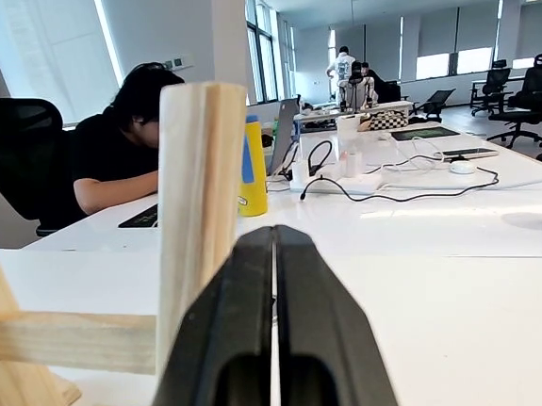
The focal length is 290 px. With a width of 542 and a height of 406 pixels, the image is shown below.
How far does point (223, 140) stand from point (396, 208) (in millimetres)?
476

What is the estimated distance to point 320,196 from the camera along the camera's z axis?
24.32 inches

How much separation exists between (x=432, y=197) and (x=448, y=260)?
22.1cm

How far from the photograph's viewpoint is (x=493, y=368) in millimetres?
209

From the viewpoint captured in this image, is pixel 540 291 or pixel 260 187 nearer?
pixel 540 291

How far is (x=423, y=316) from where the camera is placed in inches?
10.46

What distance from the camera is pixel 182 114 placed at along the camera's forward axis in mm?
93

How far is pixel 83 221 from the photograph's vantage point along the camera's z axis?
685 millimetres

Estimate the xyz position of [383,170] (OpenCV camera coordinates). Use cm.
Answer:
(27.4, -7.7, 71.6)

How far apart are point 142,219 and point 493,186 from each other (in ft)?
2.322

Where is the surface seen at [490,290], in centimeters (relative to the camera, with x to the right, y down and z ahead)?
(22.0, 8.8, 28.7)

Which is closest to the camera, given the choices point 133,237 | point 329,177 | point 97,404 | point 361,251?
point 97,404

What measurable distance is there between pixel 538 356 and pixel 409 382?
0.104m

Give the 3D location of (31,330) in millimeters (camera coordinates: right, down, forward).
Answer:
(-112, 59, 126)

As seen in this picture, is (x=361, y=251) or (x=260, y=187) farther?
(x=260, y=187)

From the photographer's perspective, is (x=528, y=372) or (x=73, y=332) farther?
(x=528, y=372)

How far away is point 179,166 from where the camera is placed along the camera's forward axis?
0.095m

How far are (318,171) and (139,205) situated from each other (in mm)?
480

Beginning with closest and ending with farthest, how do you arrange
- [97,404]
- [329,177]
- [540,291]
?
1. [97,404]
2. [540,291]
3. [329,177]

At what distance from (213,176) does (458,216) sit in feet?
1.550

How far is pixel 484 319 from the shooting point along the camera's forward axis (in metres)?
0.253

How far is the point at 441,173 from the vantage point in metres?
0.647

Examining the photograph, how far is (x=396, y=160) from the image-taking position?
31.10 inches
